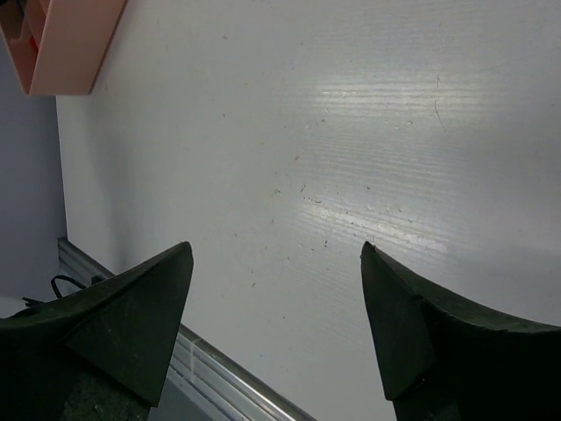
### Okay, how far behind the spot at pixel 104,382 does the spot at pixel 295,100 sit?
8.6 inches

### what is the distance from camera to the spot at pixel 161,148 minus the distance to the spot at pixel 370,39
7.8 inches

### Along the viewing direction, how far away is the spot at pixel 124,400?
3.5 inches

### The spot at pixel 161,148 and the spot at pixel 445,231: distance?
14.0 inches

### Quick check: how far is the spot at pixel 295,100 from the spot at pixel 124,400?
10.1 inches

